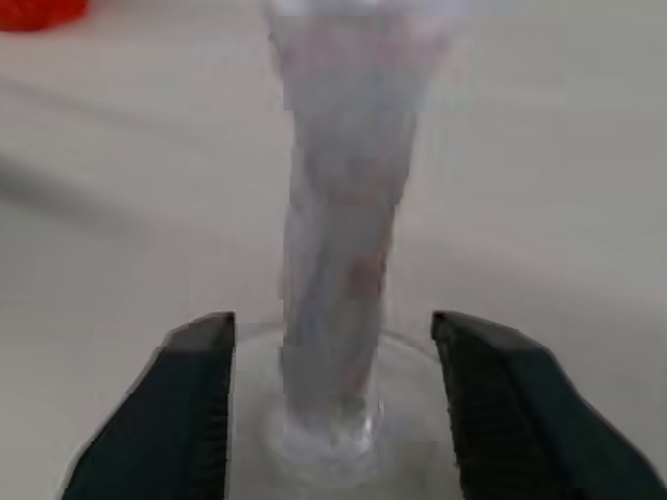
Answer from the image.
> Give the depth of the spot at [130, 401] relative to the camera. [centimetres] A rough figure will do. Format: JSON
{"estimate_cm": 7}
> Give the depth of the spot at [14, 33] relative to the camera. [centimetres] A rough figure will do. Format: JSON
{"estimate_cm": 31}
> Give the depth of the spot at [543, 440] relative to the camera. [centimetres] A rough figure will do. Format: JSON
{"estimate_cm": 7}
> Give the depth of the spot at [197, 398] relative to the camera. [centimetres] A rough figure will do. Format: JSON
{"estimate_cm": 7}
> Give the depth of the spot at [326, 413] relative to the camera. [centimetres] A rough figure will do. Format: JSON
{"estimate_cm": 10}
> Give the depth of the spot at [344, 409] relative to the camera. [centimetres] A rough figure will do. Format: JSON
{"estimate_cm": 10}
